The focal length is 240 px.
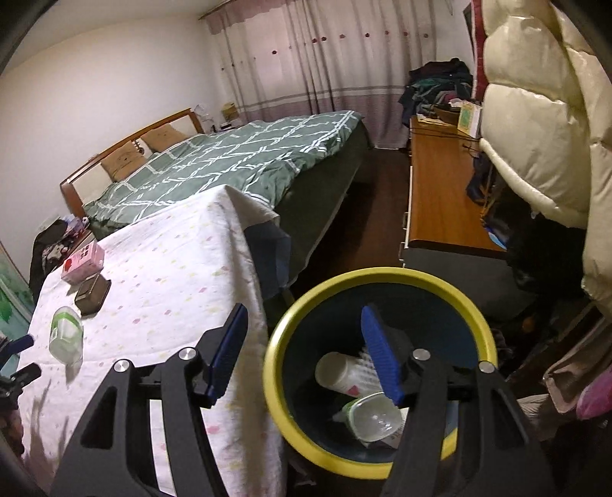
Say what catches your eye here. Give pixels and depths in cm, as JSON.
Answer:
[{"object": "bin", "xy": [383, 277], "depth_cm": 26.8}]

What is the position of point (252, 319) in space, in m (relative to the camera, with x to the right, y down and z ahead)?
(-0.060, 0.081, 0.263)

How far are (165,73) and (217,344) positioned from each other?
3335 millimetres

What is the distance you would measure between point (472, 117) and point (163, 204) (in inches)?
68.38

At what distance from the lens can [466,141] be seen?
0.907m

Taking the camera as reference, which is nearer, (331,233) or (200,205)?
(200,205)

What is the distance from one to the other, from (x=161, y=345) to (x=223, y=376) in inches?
6.39

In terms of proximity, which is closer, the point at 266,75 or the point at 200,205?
the point at 200,205

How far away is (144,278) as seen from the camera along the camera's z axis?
0.898 feet

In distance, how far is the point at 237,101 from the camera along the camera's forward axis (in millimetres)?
2736

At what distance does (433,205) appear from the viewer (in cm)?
55.6

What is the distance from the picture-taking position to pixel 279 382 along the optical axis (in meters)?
0.194

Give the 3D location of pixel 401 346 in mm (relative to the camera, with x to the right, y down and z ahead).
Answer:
(38, 37, 79)

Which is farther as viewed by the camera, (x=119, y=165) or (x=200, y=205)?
(x=119, y=165)

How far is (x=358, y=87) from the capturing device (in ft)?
6.941

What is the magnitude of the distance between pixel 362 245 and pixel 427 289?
117.4cm

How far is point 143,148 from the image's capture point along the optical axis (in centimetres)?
192.8

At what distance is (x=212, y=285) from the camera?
23.5 centimetres
